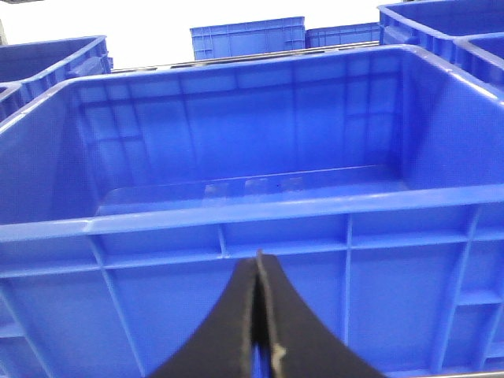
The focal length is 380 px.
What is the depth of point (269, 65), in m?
0.456
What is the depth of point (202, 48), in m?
1.353
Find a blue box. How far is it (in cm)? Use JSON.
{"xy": [356, 33], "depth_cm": 160.8}
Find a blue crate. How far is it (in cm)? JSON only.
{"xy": [268, 35], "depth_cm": 135.0}
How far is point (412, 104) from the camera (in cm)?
43.9
